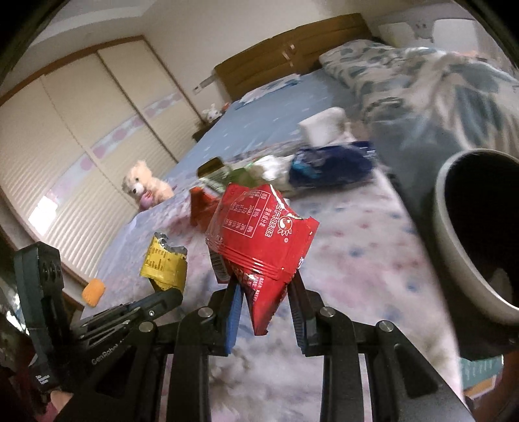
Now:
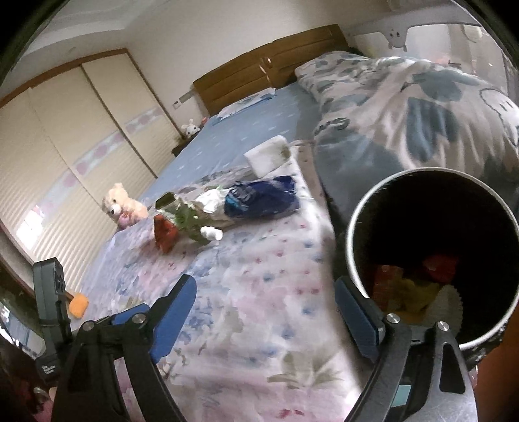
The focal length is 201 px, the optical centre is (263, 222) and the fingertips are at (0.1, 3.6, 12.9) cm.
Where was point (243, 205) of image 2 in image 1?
[315, 171]
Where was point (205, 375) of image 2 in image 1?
[280, 381]
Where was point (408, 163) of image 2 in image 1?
[465, 145]
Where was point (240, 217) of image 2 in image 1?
[307, 187]
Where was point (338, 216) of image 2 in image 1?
[402, 193]
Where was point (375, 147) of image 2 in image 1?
[434, 127]
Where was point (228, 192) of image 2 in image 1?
[293, 158]
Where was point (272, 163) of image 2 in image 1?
[328, 135]
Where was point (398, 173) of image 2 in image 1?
[465, 152]
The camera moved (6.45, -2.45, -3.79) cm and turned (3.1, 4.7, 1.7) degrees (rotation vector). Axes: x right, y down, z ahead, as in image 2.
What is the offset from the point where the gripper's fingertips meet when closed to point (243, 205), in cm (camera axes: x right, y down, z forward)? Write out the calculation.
Same point in image 1: (315, 171)
Lens distortion: small
Corrected for the turn = (315, 171) rotated by (-3.1, -4.7, -1.7) degrees = (296, 182)
Shift in x = 296 - 243 = 53 px
Pixels from centre = 296 - 263 = 33 px
Depth = (focal length * move right - pixels from centre * move ahead) / shift = (201 * 6.45 - 33 * (-3.79)) / 53 = (1296.45 - (-125.07)) / 53 = 1421.52 / 53 = 26.8 cm
Right of the camera = (x - centre x) * depth / focal length = (243 - 263) * 26.8 / 201 = -2.7 cm
Down from the camera = (y - centre y) * depth / focal length = (205 - 222) * 26.8 / 201 = -2.3 cm
From the fingertips = (right, down, depth) - fingertips = (-2.7, -2.3, 26.8) - (0.1, 3.6, 12.9) = (-2.8, -5.9, 13.9) cm
Is that point where the fingertips would close? no
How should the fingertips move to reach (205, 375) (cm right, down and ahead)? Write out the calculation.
Same point in image 1: (280, 381)
Lens distortion: too large to triangulate
Depth by eye: about 14.7 cm
Right of the camera: about -5.7 cm
Down from the camera: about 14.8 cm
From the fingertips = (right, down, depth) - fingertips = (-5.7, 14.8, 14.7) - (0.1, 3.6, 12.9) = (-5.8, 11.2, 1.8) cm
Is that point where the fingertips would close? no
